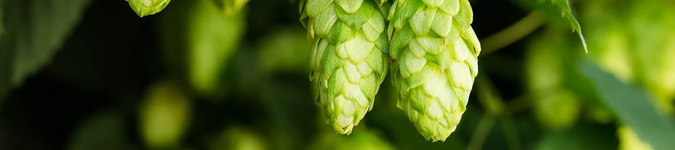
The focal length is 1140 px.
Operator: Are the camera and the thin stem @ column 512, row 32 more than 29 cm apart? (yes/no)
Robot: yes
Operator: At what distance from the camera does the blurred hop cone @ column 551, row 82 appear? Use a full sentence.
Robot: The blurred hop cone @ column 551, row 82 has a depth from the camera of 44.9 cm.
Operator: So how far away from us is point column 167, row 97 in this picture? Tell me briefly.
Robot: Point column 167, row 97 sits 42.7 cm from the camera.
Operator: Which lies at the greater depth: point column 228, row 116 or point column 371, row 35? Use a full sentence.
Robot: Comparing how far point column 228, row 116 and point column 371, row 35 are from the camera, the farther is point column 228, row 116.
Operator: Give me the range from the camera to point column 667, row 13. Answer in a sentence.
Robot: The distance from the camera to point column 667, row 13 comes out to 43.4 cm.
